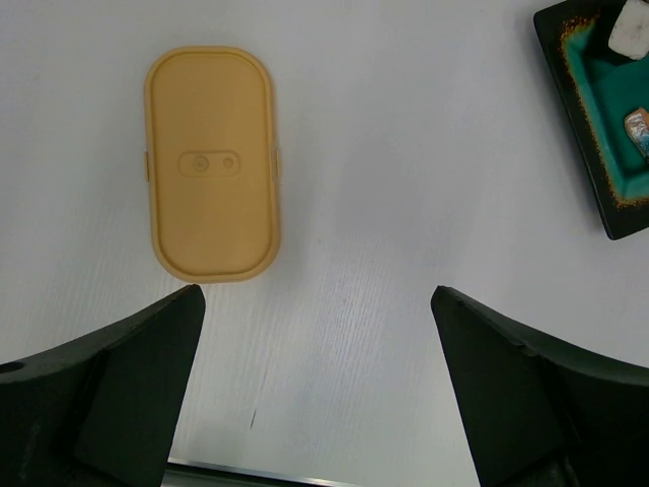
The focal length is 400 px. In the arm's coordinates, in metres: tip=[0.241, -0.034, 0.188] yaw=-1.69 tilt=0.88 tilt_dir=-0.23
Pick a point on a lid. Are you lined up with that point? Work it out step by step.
Lid: pixel (213, 171)
Spot straight below the gripper: (295, 273)
Gap right in the image ≈ -0.066 m
Gap up in the image ≈ 0.080 m
Image right, in the arm's axes = (cos(yaw), sin(yaw)) = (cos(-1.69), sin(-1.69)) = (-0.119, -0.993)
Image up, in the arm's axes = (-sin(yaw), cos(yaw)) = (0.993, -0.119)
Move = gap right × image right + gap up × image up = -0.066 × (-0.119, -0.993) + 0.080 × (0.993, -0.119) = (0.087, 0.056) m
New position = tip + move = (0.241, -0.034) + (0.087, 0.056) = (0.328, 0.022) m
Length of the move = √(0.087² + 0.056²) = 0.103 m
Lined up (within 0.02 m)? 0.103 ≥ 0.02, so no
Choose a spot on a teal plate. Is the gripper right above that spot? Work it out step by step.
Teal plate: pixel (602, 86)
Spot straight below the gripper: (295, 273)
Gap right in the image ≈ 0.267 m
Gap up in the image ≈ 0.166 m
Image right, in the arm's axes = (cos(yaw), sin(yaw)) = (cos(-1.69), sin(-1.69)) = (-0.119, -0.993)
Image up, in the arm's axes = (-sin(yaw), cos(yaw)) = (0.993, -0.119)
Move = gap right × image right + gap up × image up = 0.267 × (-0.119, -0.993) + 0.166 × (0.993, -0.119) = (0.133, -0.285) m
New position = tip + move = (0.241, -0.034) + (0.133, -0.285) = (0.374, -0.319) m
Length of the move = √(0.133² + (-0.285)²) = 0.315 m
Lined up (within 0.02 m)? 0.315 ≥ 0.02, so no
